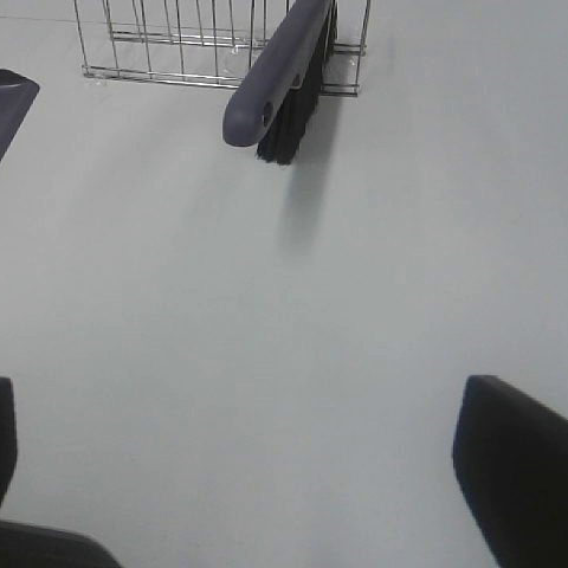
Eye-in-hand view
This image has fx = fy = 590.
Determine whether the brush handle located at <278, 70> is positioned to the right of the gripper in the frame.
yes

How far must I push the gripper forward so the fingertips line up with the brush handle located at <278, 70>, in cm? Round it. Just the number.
34

